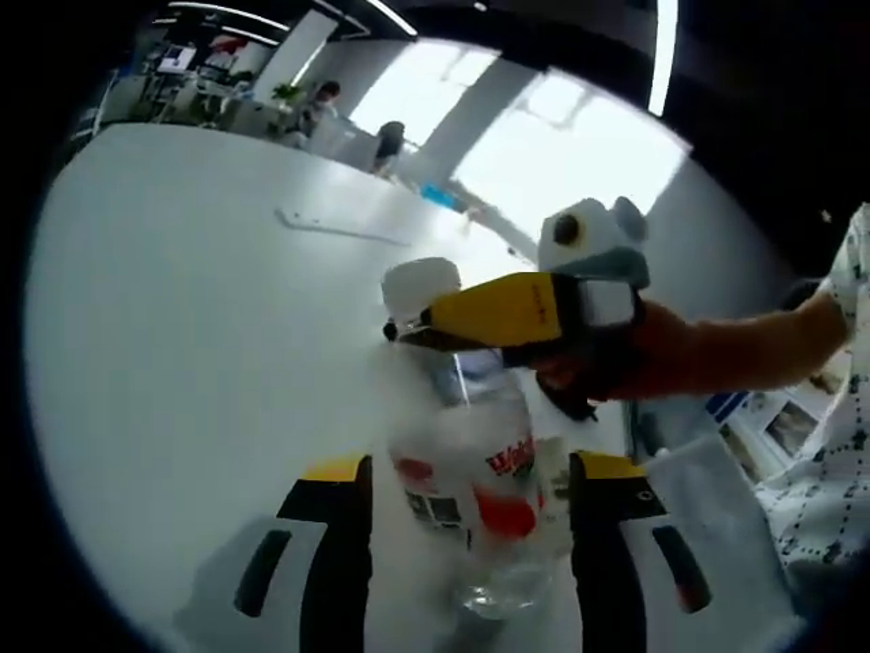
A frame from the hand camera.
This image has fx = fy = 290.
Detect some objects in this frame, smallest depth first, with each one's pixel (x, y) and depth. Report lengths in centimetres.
white plush toy: [587, 240], 17.0 cm
blue object: [430, 192], 179.1 cm

